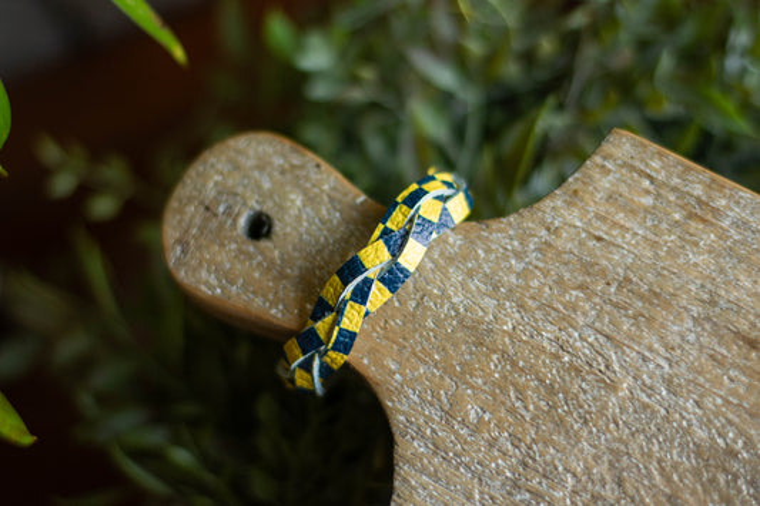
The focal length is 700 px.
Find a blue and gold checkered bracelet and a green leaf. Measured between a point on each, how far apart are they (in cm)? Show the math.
Blue and gold checkered bracelet: at (374, 275), depth ≈ 16.7 cm
Green leaf: at (439, 73), depth ≈ 25.1 cm
Offset across the image ≈ 7.3 cm
Depth offset = 25.1 − 16.7 = 8.4 cm
Total distance = √(offset across the image² + depth offset²) = √(7.3² + 8.4²) = 11.1 cm
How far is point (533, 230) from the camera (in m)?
0.176
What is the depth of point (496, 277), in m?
0.174
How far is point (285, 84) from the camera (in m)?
0.288
